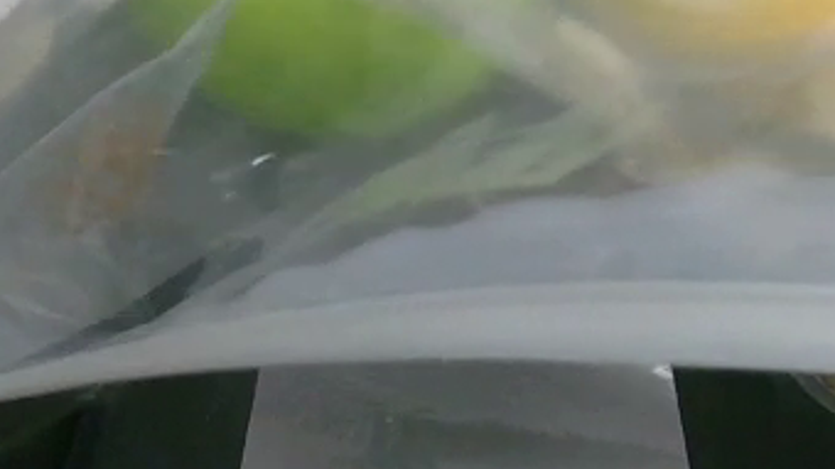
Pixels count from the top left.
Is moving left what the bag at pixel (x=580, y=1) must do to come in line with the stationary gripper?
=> Yes.
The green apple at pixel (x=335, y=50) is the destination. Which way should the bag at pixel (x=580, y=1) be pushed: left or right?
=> Left.
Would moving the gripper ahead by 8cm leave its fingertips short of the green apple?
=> No.
